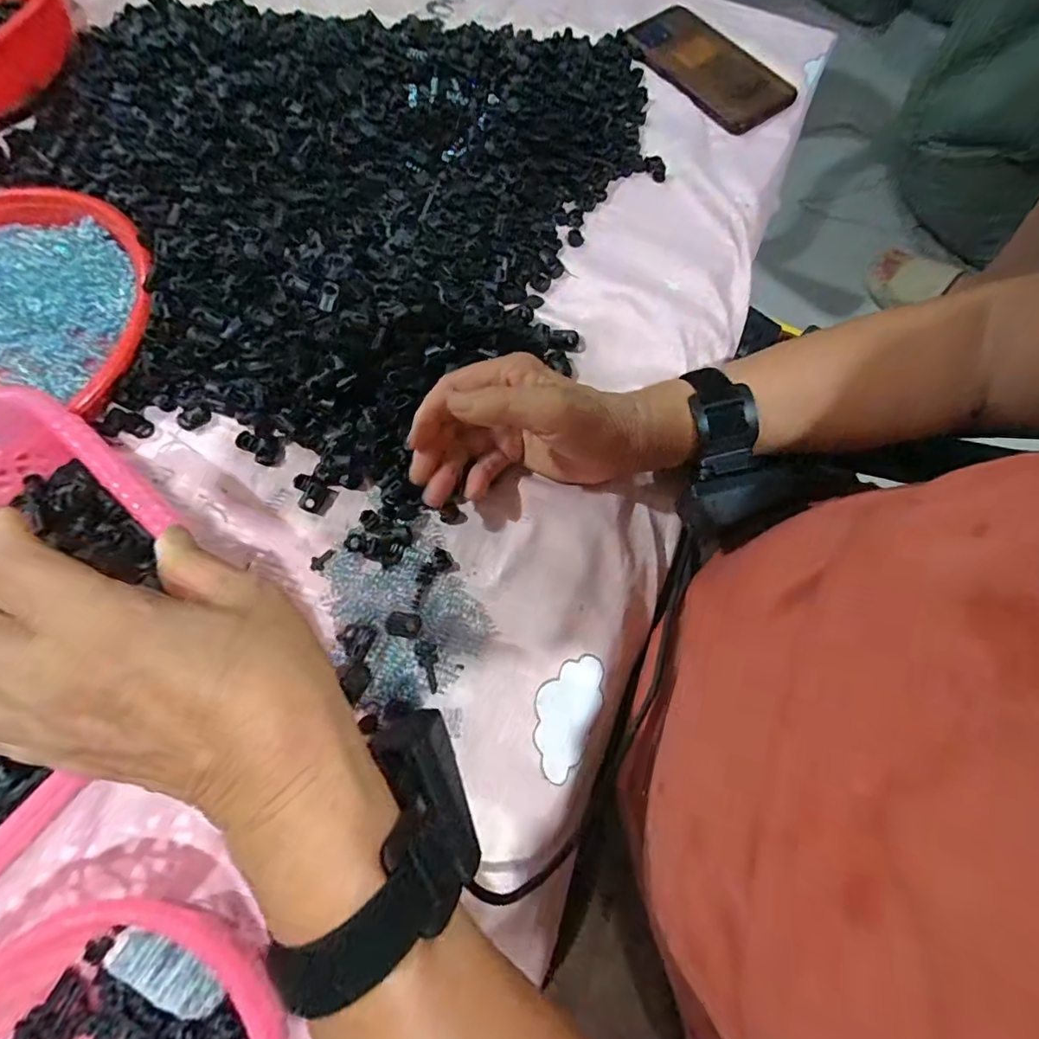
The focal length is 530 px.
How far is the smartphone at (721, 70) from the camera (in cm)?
49.8
